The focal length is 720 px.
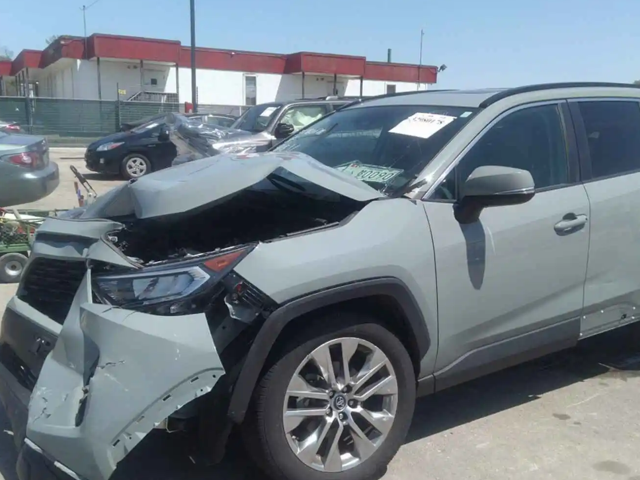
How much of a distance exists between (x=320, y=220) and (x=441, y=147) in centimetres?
78

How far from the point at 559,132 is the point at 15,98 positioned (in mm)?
27929

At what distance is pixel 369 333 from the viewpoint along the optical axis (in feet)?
10.5

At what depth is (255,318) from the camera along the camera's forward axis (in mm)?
2905

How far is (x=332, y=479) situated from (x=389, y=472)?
1.34 feet

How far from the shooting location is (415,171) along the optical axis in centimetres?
365

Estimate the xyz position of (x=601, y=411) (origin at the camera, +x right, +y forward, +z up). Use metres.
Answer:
(1.67, 4.17, -1.02)

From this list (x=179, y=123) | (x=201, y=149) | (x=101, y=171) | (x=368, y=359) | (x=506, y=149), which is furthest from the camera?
(x=101, y=171)

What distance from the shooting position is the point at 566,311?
4.01 m

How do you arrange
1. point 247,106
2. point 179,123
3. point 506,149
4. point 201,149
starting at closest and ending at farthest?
point 506,149
point 201,149
point 179,123
point 247,106

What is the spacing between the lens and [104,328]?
271 centimetres

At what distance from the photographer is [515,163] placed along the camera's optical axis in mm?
3911

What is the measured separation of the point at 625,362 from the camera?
4956 mm

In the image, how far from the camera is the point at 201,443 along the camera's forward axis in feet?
9.72

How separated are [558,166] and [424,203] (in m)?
1.07

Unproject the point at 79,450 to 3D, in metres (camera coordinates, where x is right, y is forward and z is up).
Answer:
(-0.85, 2.57, -0.75)

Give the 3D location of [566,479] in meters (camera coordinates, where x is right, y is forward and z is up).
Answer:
(1.20, 3.42, -1.17)

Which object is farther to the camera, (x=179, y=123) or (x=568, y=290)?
(x=179, y=123)

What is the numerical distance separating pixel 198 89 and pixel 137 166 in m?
25.0

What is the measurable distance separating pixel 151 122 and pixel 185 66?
81.0 feet

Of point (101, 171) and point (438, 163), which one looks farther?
point (101, 171)

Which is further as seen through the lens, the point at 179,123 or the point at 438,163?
the point at 179,123

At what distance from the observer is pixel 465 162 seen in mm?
3707
